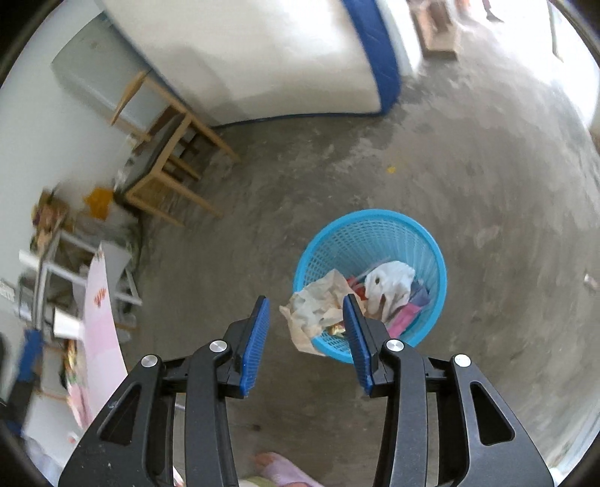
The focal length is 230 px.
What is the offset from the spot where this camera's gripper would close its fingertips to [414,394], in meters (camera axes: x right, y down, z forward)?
(0.031, 0.007, -0.077)

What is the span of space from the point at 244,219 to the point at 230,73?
2.347 feet

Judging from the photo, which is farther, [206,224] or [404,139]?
[206,224]

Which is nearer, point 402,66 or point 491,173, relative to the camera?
point 491,173

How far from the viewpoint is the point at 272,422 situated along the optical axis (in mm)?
500

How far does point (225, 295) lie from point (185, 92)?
4.411 feet

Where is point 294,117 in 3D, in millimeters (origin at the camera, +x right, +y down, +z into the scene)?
(-64, -625, 996)

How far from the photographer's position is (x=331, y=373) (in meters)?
0.502

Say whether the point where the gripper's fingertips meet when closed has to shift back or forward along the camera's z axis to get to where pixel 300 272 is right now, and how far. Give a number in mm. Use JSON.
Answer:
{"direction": "forward", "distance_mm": 309}

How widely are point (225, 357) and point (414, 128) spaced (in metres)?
0.858

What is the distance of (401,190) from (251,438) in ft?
2.851

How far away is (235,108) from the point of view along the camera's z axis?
1103mm

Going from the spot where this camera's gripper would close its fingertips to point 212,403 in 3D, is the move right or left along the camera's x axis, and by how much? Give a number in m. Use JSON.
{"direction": "left", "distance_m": 0.028}

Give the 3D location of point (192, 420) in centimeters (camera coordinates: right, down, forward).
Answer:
(-3.1, 4.6, 4.3)

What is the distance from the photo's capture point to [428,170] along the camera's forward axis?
600mm

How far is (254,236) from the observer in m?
0.813

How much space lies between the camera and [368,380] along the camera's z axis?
0.216ft

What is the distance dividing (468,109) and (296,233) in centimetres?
80.6

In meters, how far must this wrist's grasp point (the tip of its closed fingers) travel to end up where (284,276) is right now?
0.566

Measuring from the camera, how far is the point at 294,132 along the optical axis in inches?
37.68

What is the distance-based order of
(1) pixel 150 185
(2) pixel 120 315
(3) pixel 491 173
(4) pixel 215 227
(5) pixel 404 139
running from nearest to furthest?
(3) pixel 491 173 → (5) pixel 404 139 → (4) pixel 215 227 → (2) pixel 120 315 → (1) pixel 150 185

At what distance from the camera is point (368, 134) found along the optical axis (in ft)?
2.480

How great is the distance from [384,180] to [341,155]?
0.674ft

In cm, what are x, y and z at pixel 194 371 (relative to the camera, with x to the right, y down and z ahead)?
(-3.7, 4.1, 6.1)

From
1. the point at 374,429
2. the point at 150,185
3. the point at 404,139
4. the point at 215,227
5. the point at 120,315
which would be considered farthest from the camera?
the point at 150,185

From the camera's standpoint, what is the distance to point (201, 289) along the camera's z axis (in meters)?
0.853

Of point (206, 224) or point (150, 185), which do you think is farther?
point (150, 185)
